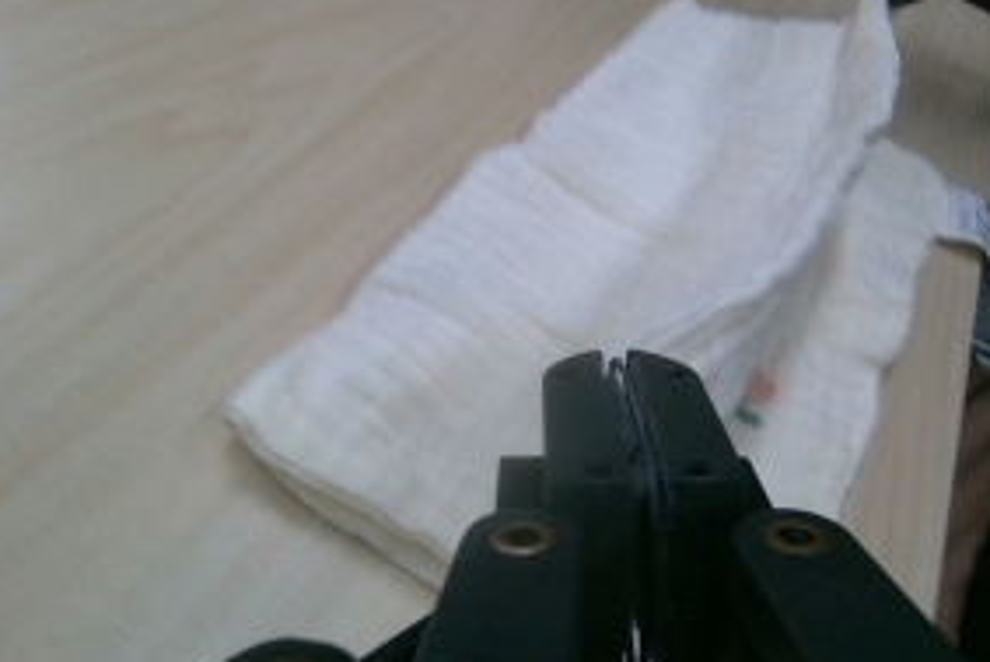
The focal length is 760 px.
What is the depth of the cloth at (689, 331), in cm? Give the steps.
Real size ≈ 14.7 cm
Opposite edges: (511, 144), (844, 494)
Size in the image = √((844 - 511)² + (494 - 144)²) = 483 px
Depth = focal length × real size / size in the image = 760 × 14.7 / 483 = 23.1 cm
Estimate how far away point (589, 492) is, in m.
0.080
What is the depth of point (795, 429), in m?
0.216
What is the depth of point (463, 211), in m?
0.219
